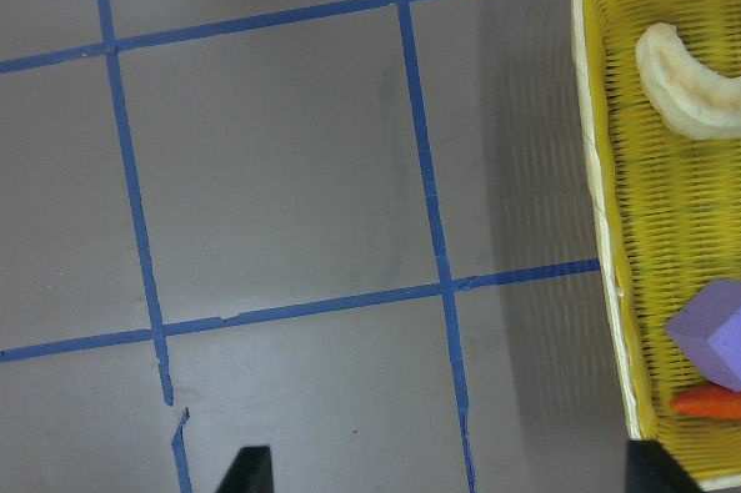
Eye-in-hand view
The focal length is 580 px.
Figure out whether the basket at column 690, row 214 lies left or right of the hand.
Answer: right
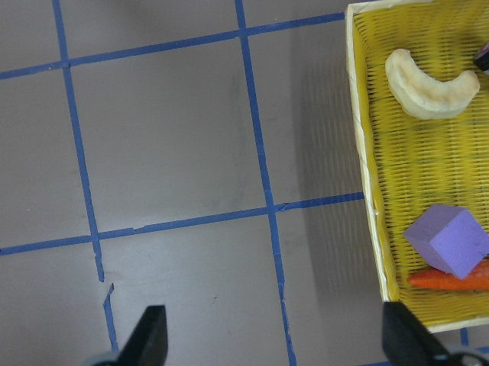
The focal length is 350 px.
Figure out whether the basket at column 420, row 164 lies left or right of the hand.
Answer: right
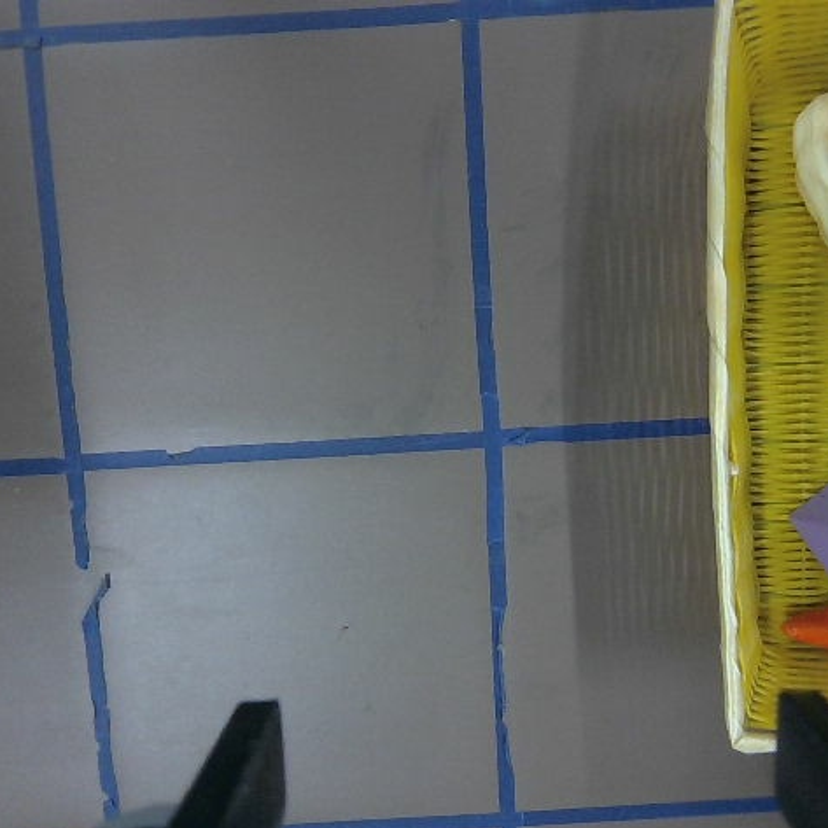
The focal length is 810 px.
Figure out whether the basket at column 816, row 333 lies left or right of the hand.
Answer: right
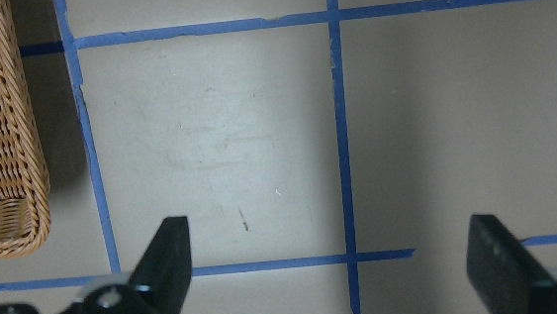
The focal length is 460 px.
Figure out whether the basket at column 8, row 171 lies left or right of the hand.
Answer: left
